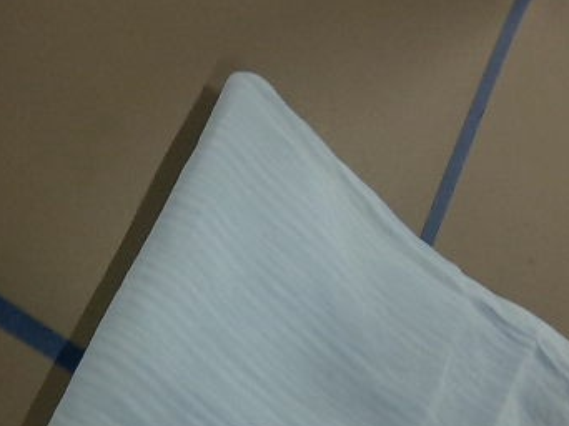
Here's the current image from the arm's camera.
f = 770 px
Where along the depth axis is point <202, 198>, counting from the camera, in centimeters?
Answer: 33.7 centimeters.
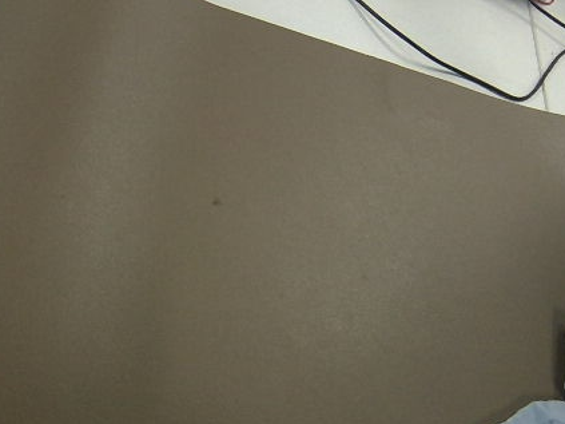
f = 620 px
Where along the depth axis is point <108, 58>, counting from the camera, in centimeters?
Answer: 28.5 centimeters.
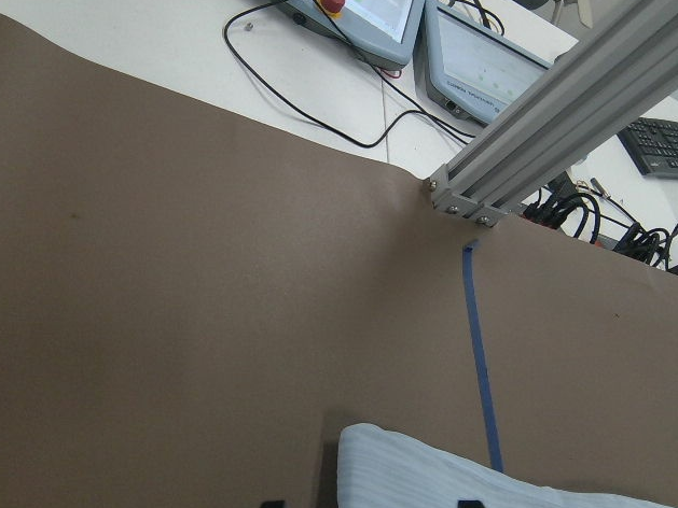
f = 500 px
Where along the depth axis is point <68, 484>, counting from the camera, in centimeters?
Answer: 21.5 centimeters.
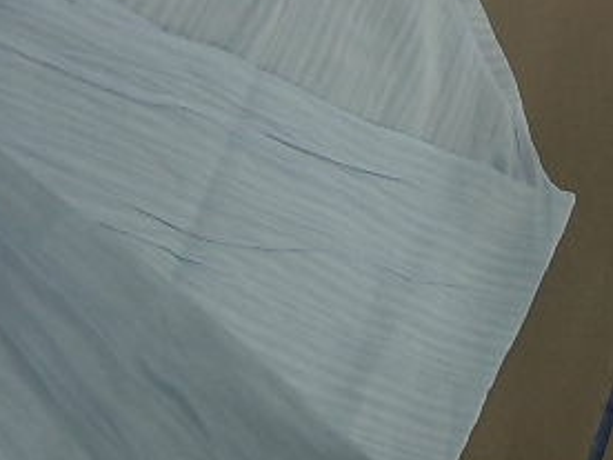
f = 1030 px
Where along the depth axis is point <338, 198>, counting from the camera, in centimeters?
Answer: 37.2 centimeters.
